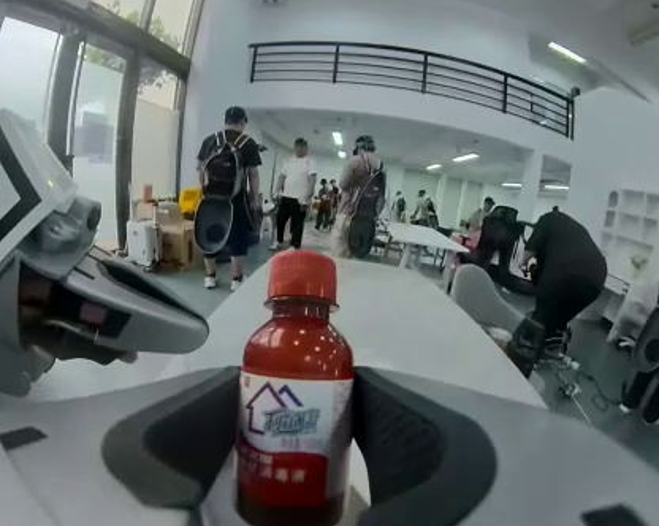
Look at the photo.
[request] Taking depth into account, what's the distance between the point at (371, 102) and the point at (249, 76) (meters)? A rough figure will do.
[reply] 2.25 m
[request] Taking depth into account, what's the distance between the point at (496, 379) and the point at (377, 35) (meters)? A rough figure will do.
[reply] 4.89 m
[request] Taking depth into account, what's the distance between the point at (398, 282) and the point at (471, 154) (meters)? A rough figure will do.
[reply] 5.15 m
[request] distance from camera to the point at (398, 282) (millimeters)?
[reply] 863 mm
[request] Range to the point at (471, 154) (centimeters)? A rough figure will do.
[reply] 452 cm
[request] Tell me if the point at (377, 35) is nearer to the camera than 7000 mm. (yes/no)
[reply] Yes
